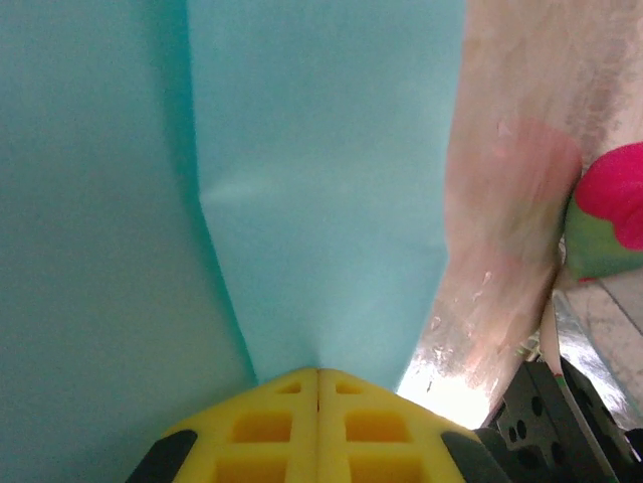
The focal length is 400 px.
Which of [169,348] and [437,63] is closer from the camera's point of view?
[169,348]

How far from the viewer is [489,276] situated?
0.625 ft

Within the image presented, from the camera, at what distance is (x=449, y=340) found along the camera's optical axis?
0.582 ft

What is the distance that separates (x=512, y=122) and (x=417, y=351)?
0.096 meters

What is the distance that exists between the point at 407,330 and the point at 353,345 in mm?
34

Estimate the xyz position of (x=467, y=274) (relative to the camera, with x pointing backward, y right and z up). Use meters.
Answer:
(-0.167, 0.065, -0.012)

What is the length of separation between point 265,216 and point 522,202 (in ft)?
0.529

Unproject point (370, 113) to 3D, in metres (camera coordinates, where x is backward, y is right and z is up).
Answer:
(-0.089, 0.012, 0.030)

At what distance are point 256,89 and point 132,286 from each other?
0.038 m

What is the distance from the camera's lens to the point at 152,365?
0.225 feet

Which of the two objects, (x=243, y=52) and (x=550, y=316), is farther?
(x=550, y=316)

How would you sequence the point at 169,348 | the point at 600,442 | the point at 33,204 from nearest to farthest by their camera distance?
the point at 33,204
the point at 169,348
the point at 600,442

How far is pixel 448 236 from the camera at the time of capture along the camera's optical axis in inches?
5.54

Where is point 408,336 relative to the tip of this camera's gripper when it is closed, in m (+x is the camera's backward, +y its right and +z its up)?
(-0.047, 0.032, 0.002)

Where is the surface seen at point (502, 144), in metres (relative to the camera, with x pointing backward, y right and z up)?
(-0.151, 0.072, 0.039)

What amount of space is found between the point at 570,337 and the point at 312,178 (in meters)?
0.072

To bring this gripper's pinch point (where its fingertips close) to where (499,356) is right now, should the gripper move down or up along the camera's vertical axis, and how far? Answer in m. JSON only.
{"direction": "down", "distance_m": 0.040}

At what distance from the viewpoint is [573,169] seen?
0.247 m

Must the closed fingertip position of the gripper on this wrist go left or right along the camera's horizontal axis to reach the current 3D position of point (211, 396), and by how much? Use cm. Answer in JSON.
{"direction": "left", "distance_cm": 2.2}

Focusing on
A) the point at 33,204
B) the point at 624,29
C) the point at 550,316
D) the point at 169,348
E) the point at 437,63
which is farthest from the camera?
the point at 550,316

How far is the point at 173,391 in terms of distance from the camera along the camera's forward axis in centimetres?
7.4

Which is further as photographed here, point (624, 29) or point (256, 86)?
point (624, 29)

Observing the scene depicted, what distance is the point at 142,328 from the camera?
6.5cm

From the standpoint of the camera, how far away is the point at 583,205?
242 millimetres

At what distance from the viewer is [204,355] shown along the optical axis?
3.01 inches

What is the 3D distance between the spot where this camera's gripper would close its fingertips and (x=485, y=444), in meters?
0.070

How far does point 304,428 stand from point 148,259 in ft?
0.123
